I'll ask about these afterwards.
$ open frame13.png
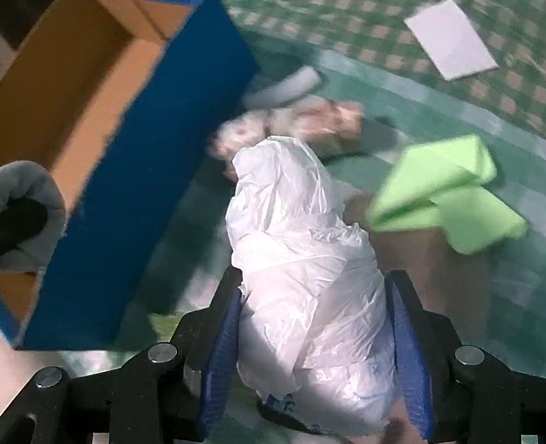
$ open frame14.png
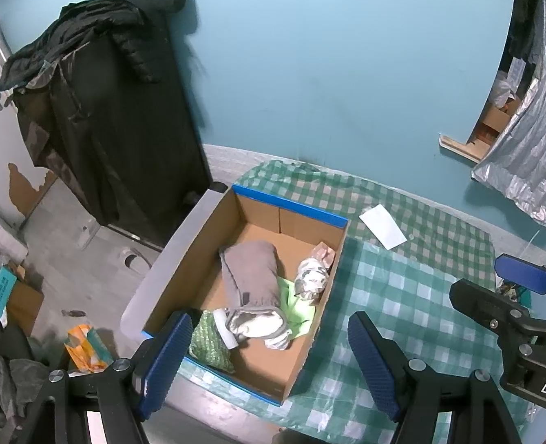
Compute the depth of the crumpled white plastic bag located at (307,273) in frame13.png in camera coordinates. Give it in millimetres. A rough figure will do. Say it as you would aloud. One hundred millimetres
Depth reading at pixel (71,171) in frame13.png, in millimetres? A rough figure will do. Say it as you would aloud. Four hundred one millimetres
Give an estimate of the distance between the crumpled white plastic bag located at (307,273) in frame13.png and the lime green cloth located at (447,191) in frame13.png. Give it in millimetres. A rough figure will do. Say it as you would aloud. One hundred seventy-eight millimetres
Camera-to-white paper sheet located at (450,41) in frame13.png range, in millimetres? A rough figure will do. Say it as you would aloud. Six hundred thirty-six millimetres
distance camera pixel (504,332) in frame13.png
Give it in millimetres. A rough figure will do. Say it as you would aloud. Two hundred thirty-seven millimetres
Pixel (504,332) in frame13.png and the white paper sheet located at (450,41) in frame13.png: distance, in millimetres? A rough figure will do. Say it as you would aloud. Six hundred eight millimetres
